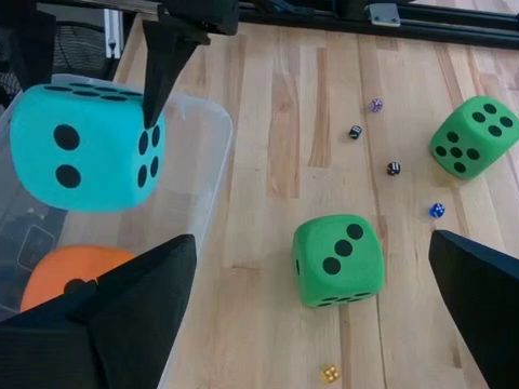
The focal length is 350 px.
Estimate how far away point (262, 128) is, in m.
0.496
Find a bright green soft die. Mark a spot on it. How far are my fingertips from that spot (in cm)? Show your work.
Where the fingertips would meet: pixel (322, 252), depth ≈ 10.9 cm
Bright green soft die: pixel (480, 130), depth ≈ 42.6 cm
Ahead = object depth − fingertip depth = 42.6 − 10.9 = 31.7 cm
Right of the fingertips ≈ 22.3 cm
Down from the fingertips ≈ -9.4 cm
Total distance = √(ahead² + right² + down²) = √(31.7² + 22.3² + (-9.4)²) = 39.9 cm
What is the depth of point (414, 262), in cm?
42.4
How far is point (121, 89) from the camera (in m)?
0.271
